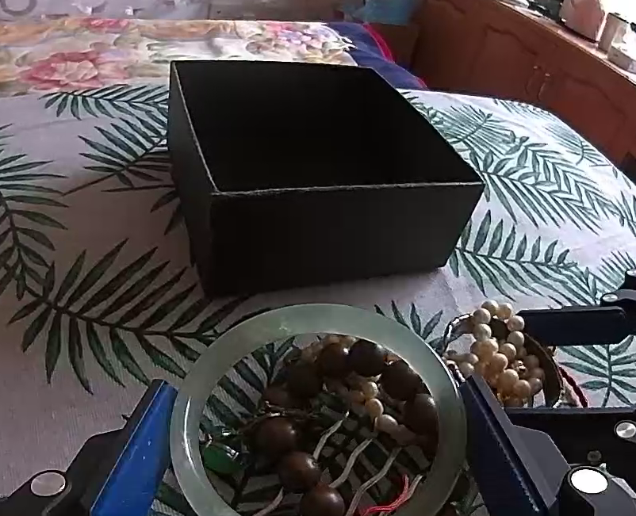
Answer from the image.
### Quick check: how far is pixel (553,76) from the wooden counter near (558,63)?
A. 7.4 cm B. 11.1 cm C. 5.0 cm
C

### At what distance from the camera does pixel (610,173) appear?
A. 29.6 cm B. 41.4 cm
B

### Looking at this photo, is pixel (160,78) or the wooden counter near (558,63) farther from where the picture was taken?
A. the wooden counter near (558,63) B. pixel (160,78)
A

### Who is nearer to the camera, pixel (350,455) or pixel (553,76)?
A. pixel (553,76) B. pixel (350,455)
B

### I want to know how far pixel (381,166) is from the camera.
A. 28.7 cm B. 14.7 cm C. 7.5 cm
A

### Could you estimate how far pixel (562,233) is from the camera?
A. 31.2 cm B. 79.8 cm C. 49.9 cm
A

